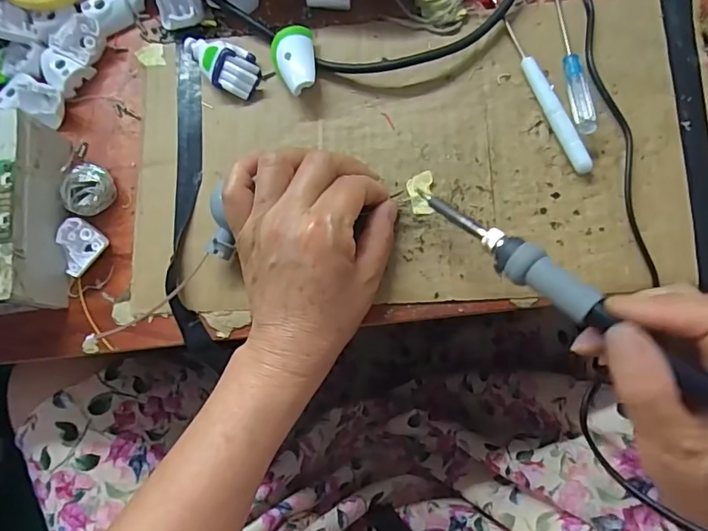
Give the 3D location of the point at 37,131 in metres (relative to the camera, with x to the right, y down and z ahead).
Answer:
(-0.205, -0.086, 0.333)

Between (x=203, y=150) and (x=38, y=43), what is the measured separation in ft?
0.483

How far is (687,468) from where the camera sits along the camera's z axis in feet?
0.724

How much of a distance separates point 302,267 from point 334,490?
0.957ft

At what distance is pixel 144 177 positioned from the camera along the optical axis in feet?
1.147

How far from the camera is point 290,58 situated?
333 millimetres

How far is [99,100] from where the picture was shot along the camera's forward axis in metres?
0.373

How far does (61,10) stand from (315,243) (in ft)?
0.917

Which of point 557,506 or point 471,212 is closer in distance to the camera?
point 471,212

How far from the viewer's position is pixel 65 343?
339 millimetres

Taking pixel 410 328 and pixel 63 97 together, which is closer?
pixel 63 97

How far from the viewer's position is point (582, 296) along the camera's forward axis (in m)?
0.243

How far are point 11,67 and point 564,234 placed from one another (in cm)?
39.7

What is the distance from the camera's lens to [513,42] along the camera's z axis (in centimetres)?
32.9

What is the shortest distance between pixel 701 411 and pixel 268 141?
279 millimetres

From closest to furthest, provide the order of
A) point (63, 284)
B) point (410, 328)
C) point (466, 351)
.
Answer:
point (63, 284)
point (466, 351)
point (410, 328)

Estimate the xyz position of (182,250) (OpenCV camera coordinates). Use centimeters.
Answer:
(-11.2, -1.0, 33.6)

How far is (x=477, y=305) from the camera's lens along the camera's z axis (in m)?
0.313

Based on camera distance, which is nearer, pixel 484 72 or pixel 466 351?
pixel 484 72

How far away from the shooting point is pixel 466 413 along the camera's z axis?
52.7cm

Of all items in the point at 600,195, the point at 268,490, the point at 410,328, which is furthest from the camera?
the point at 410,328

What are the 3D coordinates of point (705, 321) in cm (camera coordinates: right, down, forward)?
(14.0, 2.2, 20.6)

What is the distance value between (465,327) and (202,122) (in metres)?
0.375
